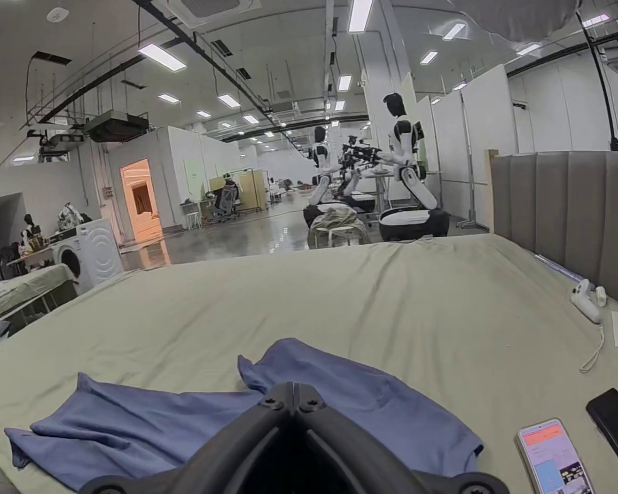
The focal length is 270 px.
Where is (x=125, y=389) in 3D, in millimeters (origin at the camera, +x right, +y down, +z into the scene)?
(-315, 239, 341)

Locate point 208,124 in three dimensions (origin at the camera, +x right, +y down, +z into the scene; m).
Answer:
(-3.353, -4.315, 8.248)

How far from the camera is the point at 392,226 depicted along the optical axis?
2490 mm

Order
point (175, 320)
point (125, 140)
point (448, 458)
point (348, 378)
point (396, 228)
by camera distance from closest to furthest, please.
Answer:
point (448, 458)
point (348, 378)
point (175, 320)
point (396, 228)
point (125, 140)

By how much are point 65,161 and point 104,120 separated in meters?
2.149

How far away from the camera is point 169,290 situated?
0.869 metres

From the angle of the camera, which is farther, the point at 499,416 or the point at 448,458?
the point at 499,416

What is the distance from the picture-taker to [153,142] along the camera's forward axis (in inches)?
257.23

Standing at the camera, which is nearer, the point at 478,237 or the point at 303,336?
the point at 303,336

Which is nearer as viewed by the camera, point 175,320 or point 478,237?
point 175,320

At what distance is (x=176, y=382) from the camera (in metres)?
0.381

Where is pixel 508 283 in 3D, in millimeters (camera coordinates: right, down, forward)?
(520, 81, 568)

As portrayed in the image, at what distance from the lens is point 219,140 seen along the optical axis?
817.4 cm

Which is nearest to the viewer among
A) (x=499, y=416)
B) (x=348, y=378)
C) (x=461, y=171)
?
(x=499, y=416)

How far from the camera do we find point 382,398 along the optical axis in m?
0.301

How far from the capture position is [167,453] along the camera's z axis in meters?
0.224

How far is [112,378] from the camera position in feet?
1.240

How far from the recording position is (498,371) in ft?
1.017

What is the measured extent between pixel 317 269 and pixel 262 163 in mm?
8146

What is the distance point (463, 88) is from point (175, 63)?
4.583 metres

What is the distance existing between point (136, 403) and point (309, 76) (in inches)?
379.78

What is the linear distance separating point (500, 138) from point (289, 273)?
2.688m

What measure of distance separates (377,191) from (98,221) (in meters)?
4.146
